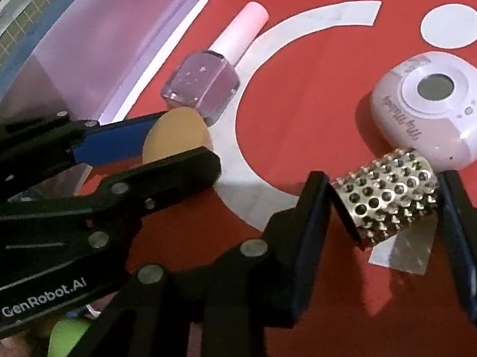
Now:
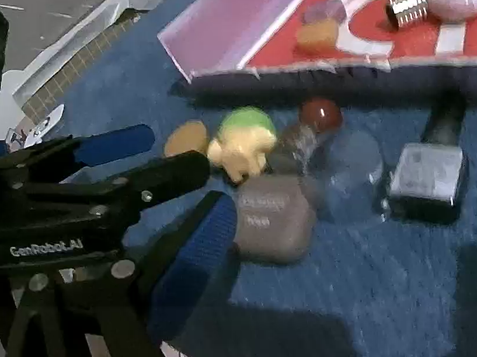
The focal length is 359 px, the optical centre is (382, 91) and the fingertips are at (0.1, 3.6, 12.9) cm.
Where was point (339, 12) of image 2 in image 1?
[218, 87]
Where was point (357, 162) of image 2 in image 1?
out of view
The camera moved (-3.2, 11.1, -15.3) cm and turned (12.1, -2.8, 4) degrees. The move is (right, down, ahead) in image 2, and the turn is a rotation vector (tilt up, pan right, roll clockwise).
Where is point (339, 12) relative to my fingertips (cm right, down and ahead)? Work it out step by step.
Same point in image 1: (218, 87)
Lens distortion: large, but it mostly cancels out here
Corrected for the turn = (218, 87) rotated by (-12.1, 2.8, -4) degrees = (238, 174)
Disparity in y = 174 - 12 = 162 px
Pixels from centre = 174 - 91 = 83 px
Depth = (focal length · move down - pixels from centre · move ahead) / disparity = (359 · 11.1 - 83 · (-15.3)) / 162 = (3984.9 - (-1269.9)) / 162 = 5254.8 / 162 = 32.4 cm
Right of the camera ≈ -3.9 cm
Down from the camera ≈ -7.3 cm
From the fingertips = (right, down, depth) - fingertips = (-3.9, -7.3, 32.4) - (0.1, 3.6, 12.9) = (-4.0, -10.9, 19.5) cm
Would the fingertips close on that exact spot? no
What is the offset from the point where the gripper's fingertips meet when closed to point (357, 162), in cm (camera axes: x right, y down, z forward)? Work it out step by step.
Same point in image 1: out of view, so can't triangulate
Depth ≈ 16.0 cm
Right of the camera = (x - centre x) · depth / focal length = (357 - 382) · 16.0 / 359 = -1.1 cm
Down from the camera = (y - centre y) · depth / focal length = (162 - 91) · 16.0 / 359 = 3.2 cm
From the fingertips = (right, down, depth) - fingertips = (-1.1, 3.2, 16.0) - (0.1, 3.6, 12.9) = (-1.2, -0.4, 3.1) cm
Would the fingertips close on that exact spot? no
